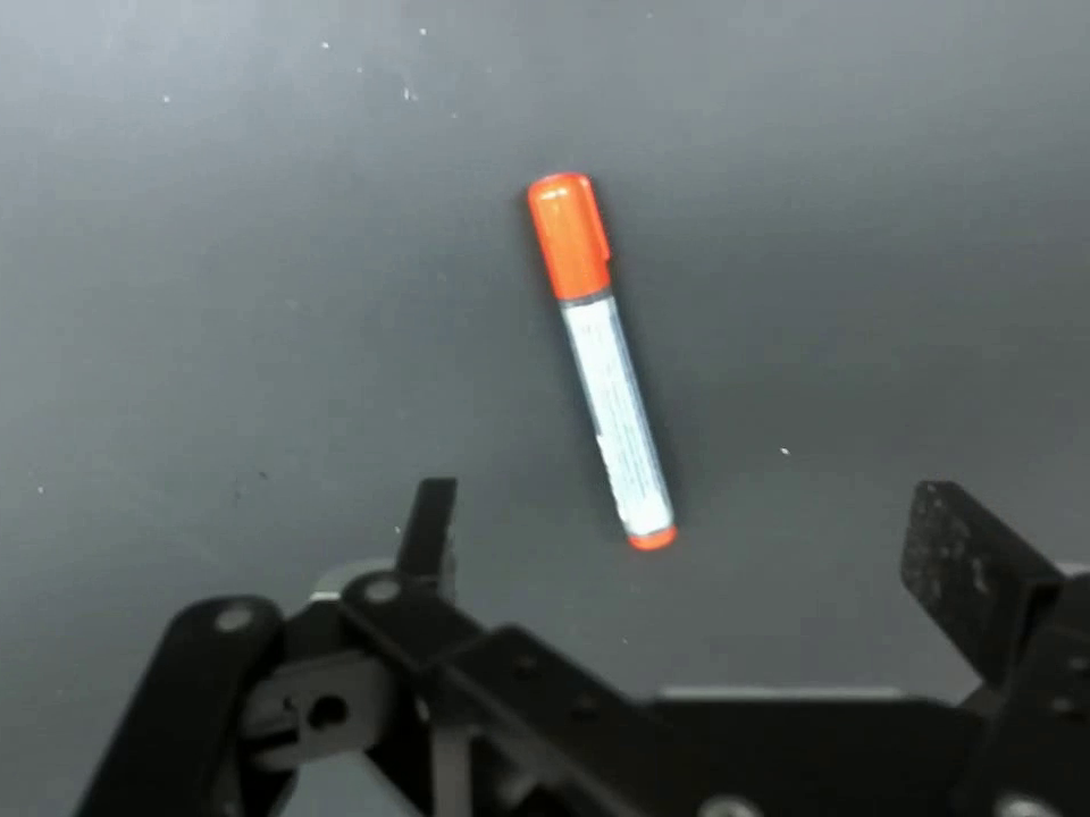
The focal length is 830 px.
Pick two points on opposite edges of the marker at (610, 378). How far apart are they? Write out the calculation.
Real size ≈ 13.3 cm
Edge pixels: (555, 174), (656, 548)
Size in pixels = √((656 − 555)² + (548 − 174)²) = 387 px
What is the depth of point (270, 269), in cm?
27.5
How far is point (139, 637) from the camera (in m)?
0.328
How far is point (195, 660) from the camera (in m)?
0.099
